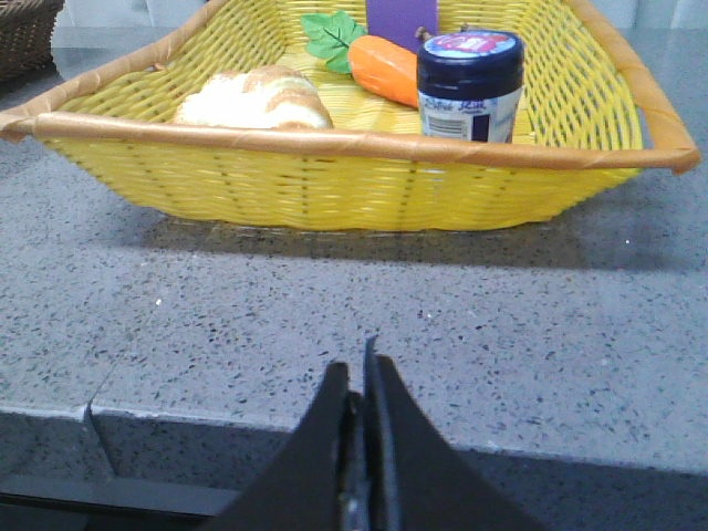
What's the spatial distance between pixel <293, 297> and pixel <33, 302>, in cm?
11.2 cm
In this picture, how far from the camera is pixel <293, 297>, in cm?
23.5 cm
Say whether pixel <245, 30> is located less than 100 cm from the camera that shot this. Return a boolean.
true
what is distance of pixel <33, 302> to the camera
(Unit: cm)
23.7 cm
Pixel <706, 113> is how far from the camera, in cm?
41.2 cm
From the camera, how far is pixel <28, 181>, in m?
0.339 m
